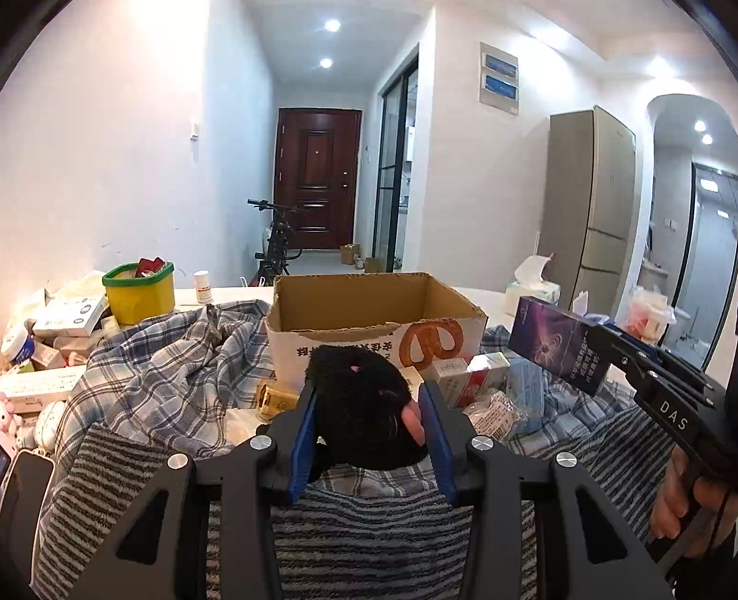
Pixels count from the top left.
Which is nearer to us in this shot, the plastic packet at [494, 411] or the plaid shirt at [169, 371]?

The plastic packet.

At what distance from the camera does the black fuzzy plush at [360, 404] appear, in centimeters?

10.4cm.

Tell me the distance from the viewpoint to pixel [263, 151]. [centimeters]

282.9cm.

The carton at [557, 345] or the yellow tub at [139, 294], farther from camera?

The yellow tub.

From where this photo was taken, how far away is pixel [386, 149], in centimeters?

279.5cm.

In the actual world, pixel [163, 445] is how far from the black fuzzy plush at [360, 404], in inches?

8.2in.

